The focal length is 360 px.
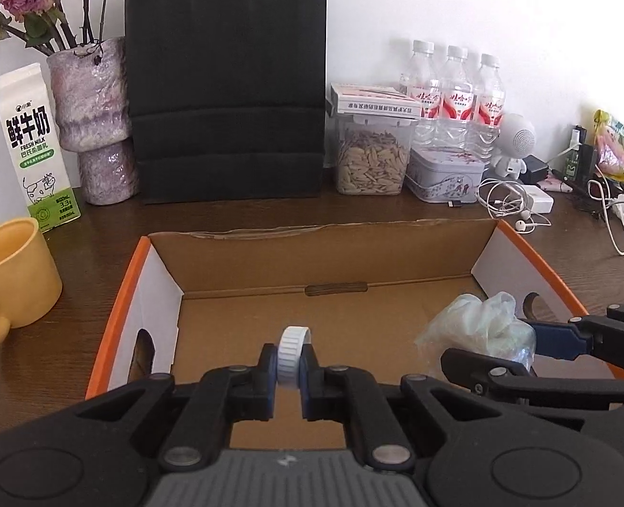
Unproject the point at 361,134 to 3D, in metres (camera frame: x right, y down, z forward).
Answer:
(0.065, -0.155, 0.442)

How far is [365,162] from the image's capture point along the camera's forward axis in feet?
1.539

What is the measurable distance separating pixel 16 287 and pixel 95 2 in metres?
0.428

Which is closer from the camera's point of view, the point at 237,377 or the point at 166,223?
the point at 237,377

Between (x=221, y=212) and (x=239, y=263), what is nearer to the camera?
(x=239, y=263)

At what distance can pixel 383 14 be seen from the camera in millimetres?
451

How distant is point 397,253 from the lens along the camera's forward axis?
0.320 meters

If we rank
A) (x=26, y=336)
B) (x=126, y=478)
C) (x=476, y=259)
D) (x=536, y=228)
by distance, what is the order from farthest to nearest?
(x=536, y=228) → (x=476, y=259) → (x=26, y=336) → (x=126, y=478)

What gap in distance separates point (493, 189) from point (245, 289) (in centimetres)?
43.8

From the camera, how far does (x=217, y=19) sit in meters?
0.351

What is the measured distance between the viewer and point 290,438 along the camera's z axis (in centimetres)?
21.0

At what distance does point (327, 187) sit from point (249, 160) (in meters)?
0.125

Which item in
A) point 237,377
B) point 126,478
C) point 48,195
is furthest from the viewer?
point 48,195

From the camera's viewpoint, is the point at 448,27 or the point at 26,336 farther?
the point at 448,27

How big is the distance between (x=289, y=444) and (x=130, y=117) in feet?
1.448

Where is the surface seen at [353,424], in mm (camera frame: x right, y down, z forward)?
(10, 38, 73)

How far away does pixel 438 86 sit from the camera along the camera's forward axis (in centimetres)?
49.1

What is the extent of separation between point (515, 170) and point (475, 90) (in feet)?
0.552

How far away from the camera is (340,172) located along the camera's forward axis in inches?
18.92

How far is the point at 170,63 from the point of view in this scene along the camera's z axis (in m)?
0.372

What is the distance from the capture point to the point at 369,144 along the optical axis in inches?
17.86

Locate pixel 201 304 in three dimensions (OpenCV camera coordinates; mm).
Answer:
(-98, 45, 304)

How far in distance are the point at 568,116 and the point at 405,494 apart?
80.7 cm
